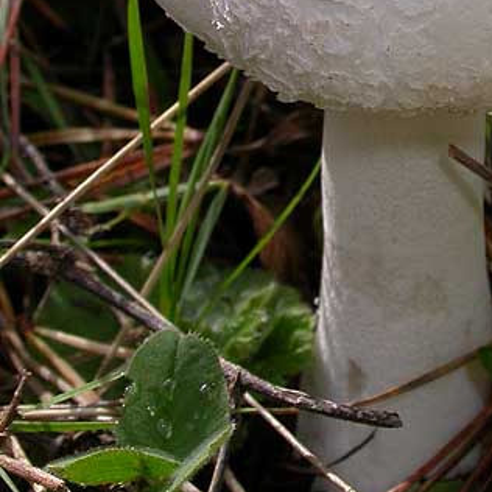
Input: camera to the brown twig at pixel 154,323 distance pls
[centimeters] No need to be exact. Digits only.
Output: 27
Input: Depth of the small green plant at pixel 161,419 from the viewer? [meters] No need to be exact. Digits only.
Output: 0.25
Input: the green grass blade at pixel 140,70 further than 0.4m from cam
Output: No.
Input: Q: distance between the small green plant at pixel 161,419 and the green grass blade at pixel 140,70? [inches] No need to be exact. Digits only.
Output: 2
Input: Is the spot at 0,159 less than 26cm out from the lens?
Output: No.
